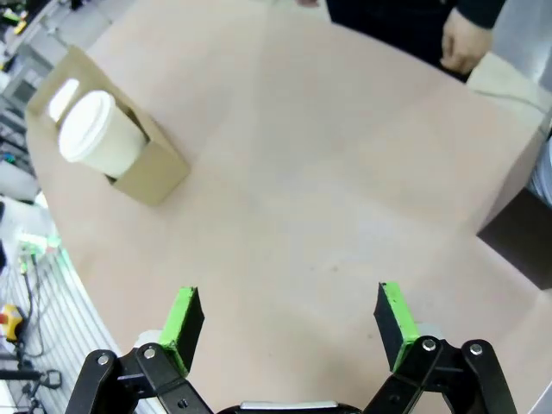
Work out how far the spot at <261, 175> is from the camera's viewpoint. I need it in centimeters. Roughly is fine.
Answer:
41 centimeters
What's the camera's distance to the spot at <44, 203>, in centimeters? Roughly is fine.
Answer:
76 centimeters
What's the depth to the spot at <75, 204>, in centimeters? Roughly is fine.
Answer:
51 centimeters
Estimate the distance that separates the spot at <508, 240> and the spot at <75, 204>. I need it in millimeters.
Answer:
664 millimeters
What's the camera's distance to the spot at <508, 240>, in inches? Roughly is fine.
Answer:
10 inches
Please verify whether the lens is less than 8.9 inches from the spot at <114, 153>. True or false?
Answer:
false
